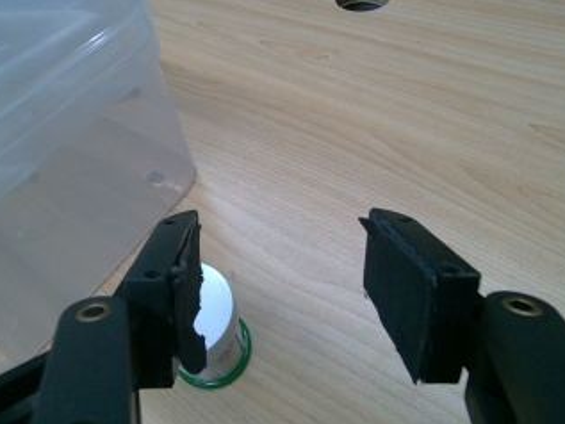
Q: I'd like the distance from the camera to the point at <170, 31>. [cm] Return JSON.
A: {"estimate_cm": 36.5}
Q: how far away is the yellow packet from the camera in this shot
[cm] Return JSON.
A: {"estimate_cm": null}
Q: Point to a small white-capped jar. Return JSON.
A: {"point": [218, 334]}
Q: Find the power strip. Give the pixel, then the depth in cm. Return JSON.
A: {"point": null, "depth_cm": null}
